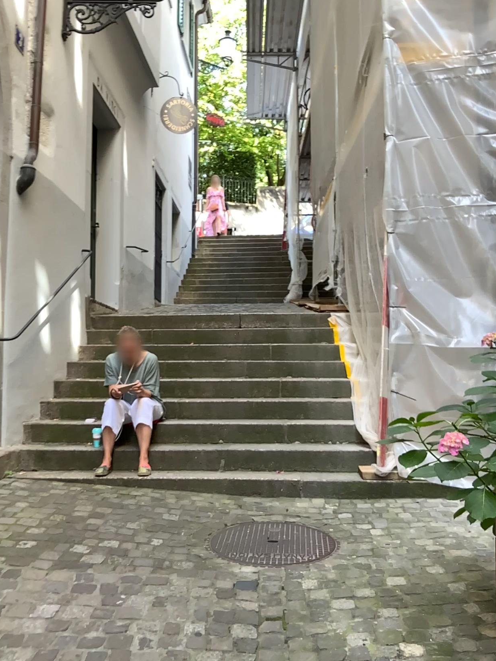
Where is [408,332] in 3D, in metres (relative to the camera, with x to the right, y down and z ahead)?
(1.12, 0.01, 4.51)

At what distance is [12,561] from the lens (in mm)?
3016

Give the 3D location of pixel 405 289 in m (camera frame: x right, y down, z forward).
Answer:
(1.11, -0.29, 4.55)

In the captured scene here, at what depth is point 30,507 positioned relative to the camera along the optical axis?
12.3 ft

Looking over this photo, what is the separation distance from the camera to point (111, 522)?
11.9ft

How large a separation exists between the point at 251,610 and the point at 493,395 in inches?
53.6

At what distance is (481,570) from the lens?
9.53 ft

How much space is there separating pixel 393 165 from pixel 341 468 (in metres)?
2.26

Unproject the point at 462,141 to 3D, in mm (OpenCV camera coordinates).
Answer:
(1512, -1330, 4573)

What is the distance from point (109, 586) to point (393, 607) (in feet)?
3.98

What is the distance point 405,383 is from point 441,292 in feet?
2.22

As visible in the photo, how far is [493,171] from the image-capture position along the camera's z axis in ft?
14.6

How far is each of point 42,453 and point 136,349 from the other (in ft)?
3.64

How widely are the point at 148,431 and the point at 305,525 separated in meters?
1.58

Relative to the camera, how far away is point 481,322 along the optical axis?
438cm

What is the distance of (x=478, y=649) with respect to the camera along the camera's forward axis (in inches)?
87.7

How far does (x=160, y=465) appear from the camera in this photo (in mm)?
4848

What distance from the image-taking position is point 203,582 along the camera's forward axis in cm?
290
